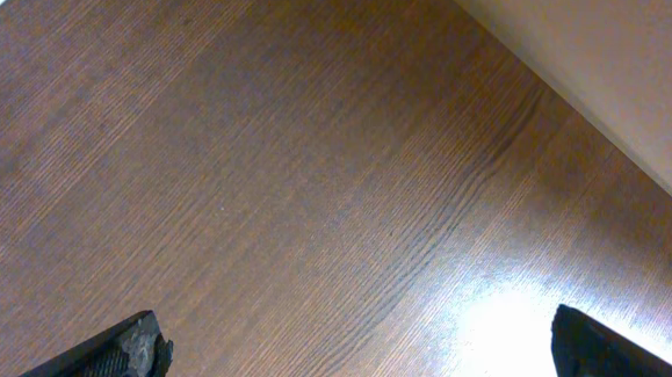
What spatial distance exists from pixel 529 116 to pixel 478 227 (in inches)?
4.87

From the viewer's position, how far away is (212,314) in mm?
311

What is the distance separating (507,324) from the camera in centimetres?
33.9

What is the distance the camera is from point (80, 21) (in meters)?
0.33

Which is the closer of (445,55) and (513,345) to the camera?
(513,345)

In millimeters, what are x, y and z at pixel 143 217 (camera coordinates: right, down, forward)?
(-161, 24, 314)

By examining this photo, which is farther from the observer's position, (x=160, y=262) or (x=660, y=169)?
(x=660, y=169)

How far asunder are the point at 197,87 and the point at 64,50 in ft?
0.38

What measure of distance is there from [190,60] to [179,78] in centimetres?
1.9

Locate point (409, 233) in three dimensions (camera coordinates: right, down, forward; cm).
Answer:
(6.6, 4.1, 33.9)

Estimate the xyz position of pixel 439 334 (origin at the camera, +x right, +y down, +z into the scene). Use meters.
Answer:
(0.092, 0.130, 0.330)

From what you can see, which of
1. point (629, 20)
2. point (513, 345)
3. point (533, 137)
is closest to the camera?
point (629, 20)

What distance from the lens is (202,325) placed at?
1.014 ft

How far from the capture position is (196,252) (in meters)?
0.32

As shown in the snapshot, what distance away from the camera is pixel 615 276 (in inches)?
14.03

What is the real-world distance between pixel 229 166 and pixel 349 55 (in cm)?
15.2

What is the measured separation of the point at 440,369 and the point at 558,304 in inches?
5.08

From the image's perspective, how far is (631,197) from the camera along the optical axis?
36.9 cm

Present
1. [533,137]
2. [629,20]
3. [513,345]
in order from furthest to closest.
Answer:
[533,137]
[513,345]
[629,20]

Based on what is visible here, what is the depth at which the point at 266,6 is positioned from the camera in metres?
0.35

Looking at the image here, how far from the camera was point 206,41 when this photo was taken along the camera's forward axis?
340 mm

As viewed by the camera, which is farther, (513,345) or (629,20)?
(513,345)

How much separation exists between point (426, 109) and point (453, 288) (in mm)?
167
